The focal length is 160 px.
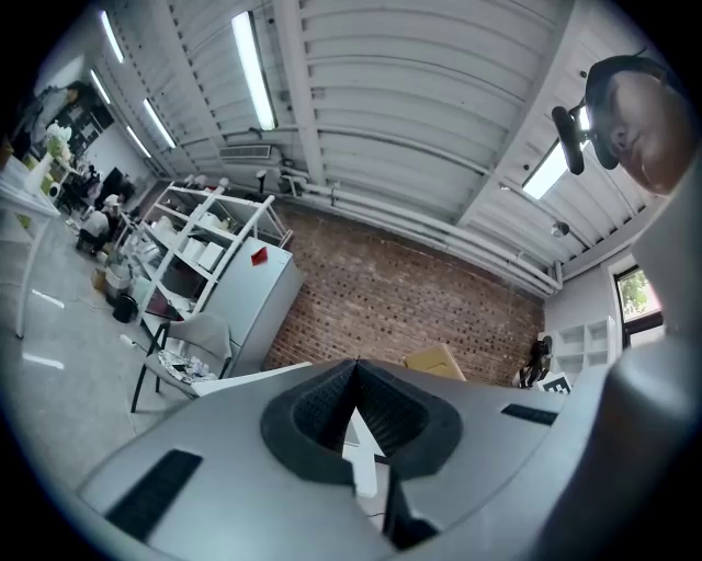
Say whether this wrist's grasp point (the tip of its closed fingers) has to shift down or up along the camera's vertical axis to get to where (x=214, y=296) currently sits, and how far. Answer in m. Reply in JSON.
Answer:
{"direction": "down", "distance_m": 0.111}

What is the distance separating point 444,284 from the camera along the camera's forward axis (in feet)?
6.397

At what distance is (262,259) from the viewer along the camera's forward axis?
134.0 centimetres

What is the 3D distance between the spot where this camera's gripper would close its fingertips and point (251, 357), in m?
1.653

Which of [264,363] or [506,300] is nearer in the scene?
[264,363]

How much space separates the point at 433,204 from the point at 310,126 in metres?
1.806

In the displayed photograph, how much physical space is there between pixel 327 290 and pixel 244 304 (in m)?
0.931

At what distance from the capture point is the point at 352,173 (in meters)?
2.068

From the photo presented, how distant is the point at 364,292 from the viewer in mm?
1918

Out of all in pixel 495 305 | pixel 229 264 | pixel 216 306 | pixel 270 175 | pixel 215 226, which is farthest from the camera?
pixel 270 175

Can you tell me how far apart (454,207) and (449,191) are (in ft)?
0.864

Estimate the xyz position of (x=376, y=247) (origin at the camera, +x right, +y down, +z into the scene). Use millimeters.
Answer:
(296, -411, 2152)

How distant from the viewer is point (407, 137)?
1372 millimetres

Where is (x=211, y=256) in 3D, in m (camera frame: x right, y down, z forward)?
(-1.447, -0.214, 1.361)

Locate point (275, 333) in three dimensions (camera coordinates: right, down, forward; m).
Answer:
(-0.844, 0.600, 1.634)

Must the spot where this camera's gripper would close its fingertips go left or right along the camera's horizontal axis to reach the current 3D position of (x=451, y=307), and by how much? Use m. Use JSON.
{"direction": "right", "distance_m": 1.173}

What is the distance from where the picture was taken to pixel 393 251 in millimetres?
2127

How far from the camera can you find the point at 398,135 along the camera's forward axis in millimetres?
1387

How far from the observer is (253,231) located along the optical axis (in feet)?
5.060

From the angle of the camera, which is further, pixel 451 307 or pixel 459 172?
pixel 451 307

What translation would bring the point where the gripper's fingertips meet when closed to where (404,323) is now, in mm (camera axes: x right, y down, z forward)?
(549, 460, 1664)

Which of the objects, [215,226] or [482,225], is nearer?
[215,226]

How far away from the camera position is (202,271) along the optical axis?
50.15 inches

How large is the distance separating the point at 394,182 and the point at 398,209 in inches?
18.89

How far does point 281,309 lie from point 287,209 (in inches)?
66.79

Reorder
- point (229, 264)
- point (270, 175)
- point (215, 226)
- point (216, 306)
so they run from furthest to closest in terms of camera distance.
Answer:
point (270, 175) > point (215, 226) > point (229, 264) > point (216, 306)

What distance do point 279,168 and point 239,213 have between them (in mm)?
868
